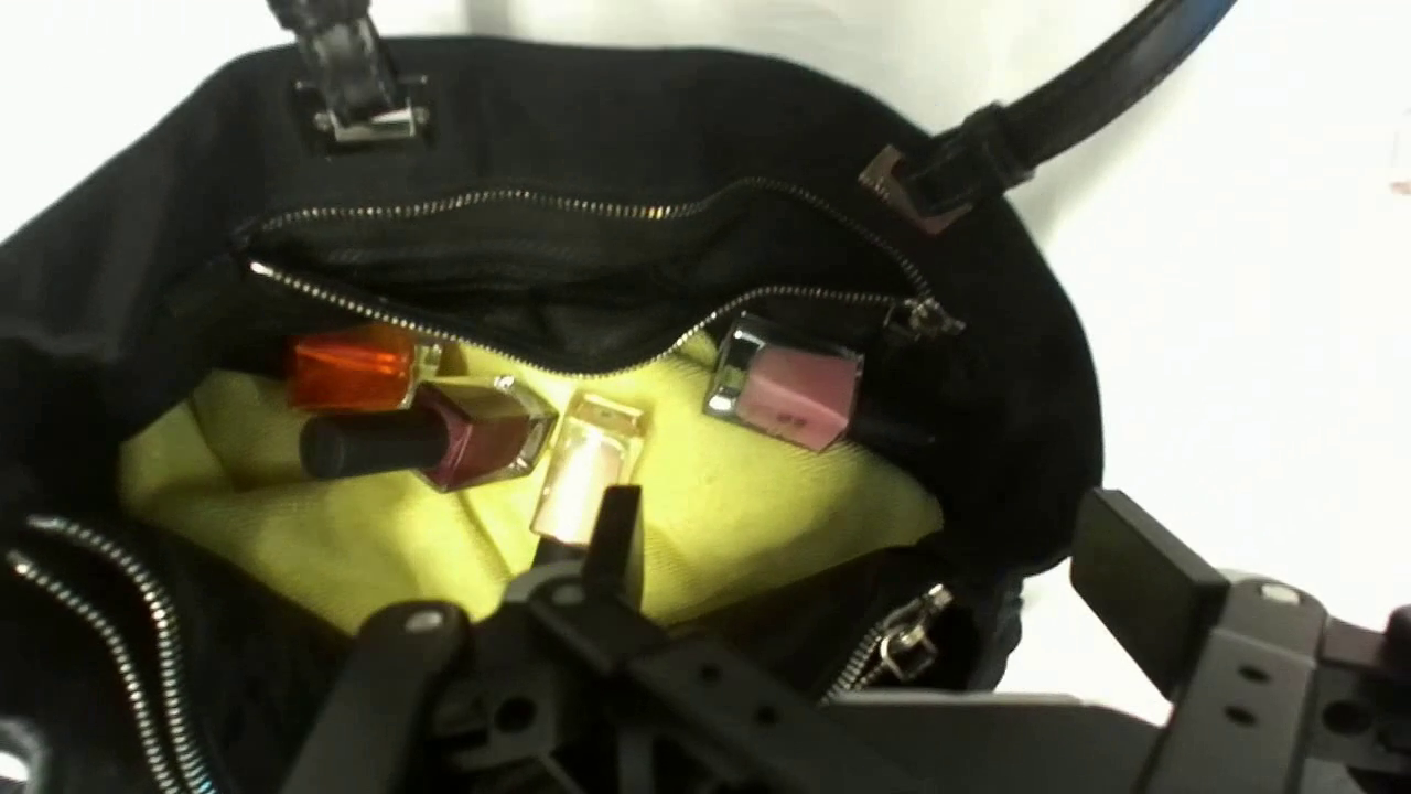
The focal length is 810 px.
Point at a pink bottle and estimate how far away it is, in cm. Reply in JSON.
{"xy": [799, 390], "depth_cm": 24.6}
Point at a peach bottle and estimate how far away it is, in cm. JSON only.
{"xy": [584, 475], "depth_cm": 25.5}
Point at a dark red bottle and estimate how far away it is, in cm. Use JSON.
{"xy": [485, 433], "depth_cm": 24.3}
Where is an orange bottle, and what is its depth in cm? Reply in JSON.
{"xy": [351, 371], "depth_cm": 24.8}
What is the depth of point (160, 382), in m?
0.189
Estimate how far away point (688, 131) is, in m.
0.192
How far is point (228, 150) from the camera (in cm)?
16.7
